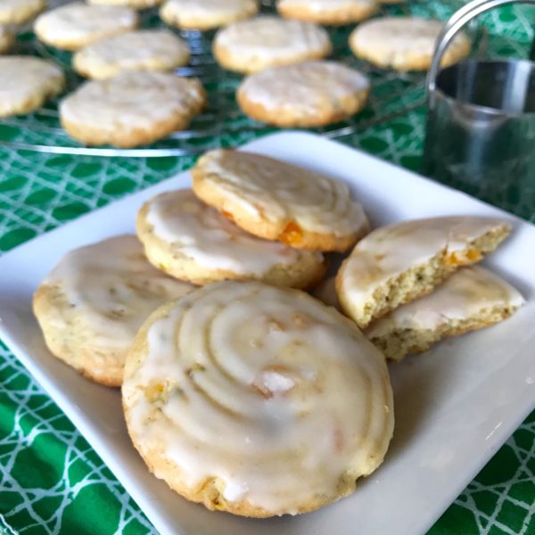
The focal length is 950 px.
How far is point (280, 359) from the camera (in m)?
0.23
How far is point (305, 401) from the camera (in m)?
0.22
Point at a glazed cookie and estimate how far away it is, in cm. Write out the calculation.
Pixel: (256, 399)
Edges: (125, 369), (390, 431)
Size in the image = sqrt((390 - 125)**2 + (431 - 369)**2) = 272 px
Real size ~ 6.3 cm
Distance from the camera = focal length * real size / size in the image = 950 * 6.3 / 272 = 22.0 cm
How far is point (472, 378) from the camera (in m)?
0.24
